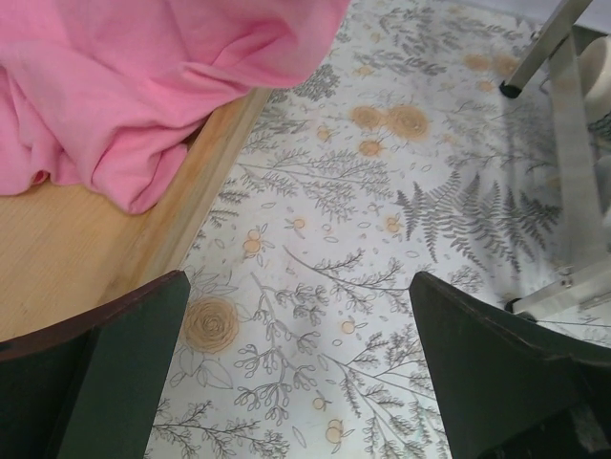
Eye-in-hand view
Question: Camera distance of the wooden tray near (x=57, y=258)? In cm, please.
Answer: 25 cm

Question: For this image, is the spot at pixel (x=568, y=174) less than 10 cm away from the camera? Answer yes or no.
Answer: no

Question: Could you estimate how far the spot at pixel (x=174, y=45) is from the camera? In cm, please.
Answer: 28 cm

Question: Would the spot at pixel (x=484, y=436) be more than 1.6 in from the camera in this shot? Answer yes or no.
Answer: yes

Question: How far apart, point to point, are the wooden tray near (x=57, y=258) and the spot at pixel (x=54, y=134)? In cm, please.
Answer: 9 cm

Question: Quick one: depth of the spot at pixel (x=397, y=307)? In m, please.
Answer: 0.28 m

